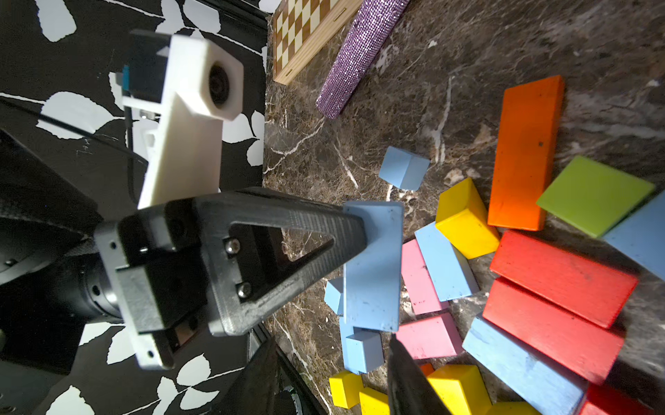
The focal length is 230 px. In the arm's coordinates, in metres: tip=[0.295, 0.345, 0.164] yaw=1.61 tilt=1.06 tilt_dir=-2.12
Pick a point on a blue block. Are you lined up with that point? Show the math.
Blue block: pixel (541, 381)
Where the gripper would land, going straight down: (485, 293)
Offset right in the image ≈ 0.030 m
Offset up in the image ≈ -0.044 m
Image right, in the arm's axes = (cos(yaw), sin(yaw)) = (cos(1.61), sin(1.61)) = (-0.039, 0.999)
Image up, in the arm's axes = (-sin(yaw), cos(yaw)) = (-0.999, -0.039)
Move = offset right × image right + offset up × image up = 0.030 × (-0.039, 0.999) + (-0.044) × (-0.999, -0.039) = (0.043, 0.032) m
Target = tip + move = (0.295, 0.345) + (0.043, 0.032) = (0.338, 0.377) m
Length of the move = √(0.043² + 0.032²) = 0.054 m
Lined up (within 0.02 m)? 0.054 ≥ 0.02, so no
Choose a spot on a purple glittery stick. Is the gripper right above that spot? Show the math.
Purple glittery stick: pixel (379, 13)
Where the gripper would land, going straight down: (485, 293)
Offset right in the image ≈ -0.081 m
Offset up in the image ≈ 0.243 m
Image right, in the arm's axes = (cos(yaw), sin(yaw)) = (cos(1.61), sin(1.61)) = (-0.039, 0.999)
Image up, in the arm's axes = (-sin(yaw), cos(yaw)) = (-0.999, -0.039)
Move = offset right × image right + offset up × image up = -0.081 × (-0.039, 0.999) + 0.243 × (-0.999, -0.039) = (-0.240, -0.090) m
Target = tip + move = (0.295, 0.345) + (-0.240, -0.090) = (0.055, 0.255) m
Length of the move = √((-0.240)² + (-0.090)²) = 0.256 m
Lined up (within 0.02 m)? 0.256 ≥ 0.02, so no
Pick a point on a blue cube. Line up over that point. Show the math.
Blue cube: pixel (405, 166)
Where the gripper would land, going straight down: (485, 293)
Offset right in the image ≈ -0.057 m
Offset up in the image ≈ 0.095 m
Image right, in the arm's axes = (cos(yaw), sin(yaw)) = (cos(1.61), sin(1.61)) = (-0.039, 0.999)
Image up, in the arm's axes = (-sin(yaw), cos(yaw)) = (-0.999, -0.039)
Move = offset right × image right + offset up × image up = -0.057 × (-0.039, 0.999) + 0.095 × (-0.999, -0.039) = (-0.093, -0.061) m
Target = tip + move = (0.295, 0.345) + (-0.093, -0.061) = (0.202, 0.284) m
Length of the move = √((-0.093)² + (-0.061)²) = 0.111 m
Already lined up (within 0.02 m)? 0.111 ≥ 0.02, so no
